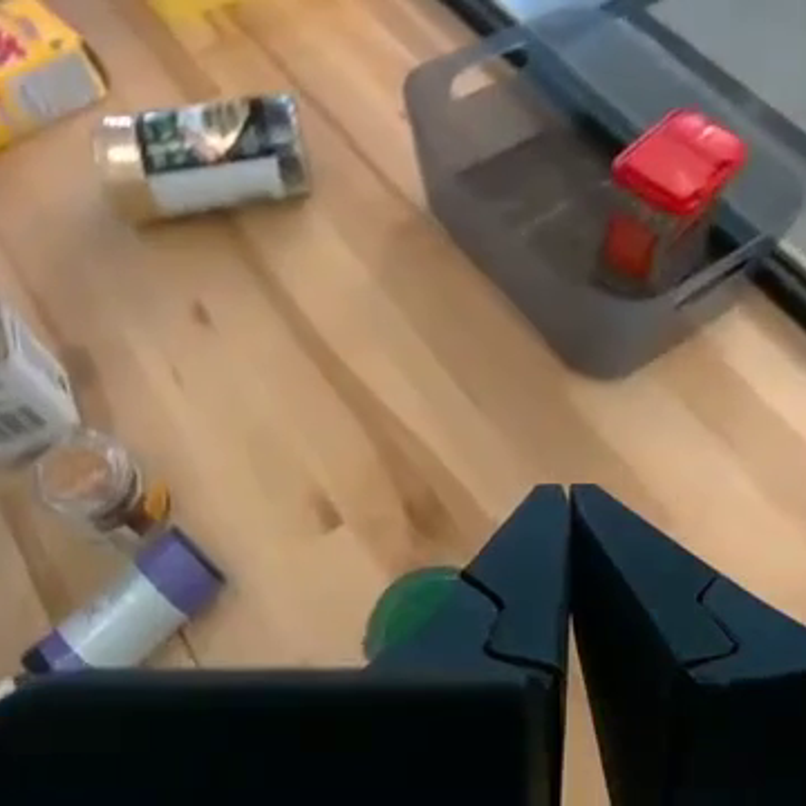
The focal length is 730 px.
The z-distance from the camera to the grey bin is 0.482 meters.
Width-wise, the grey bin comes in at 0.209 meters.
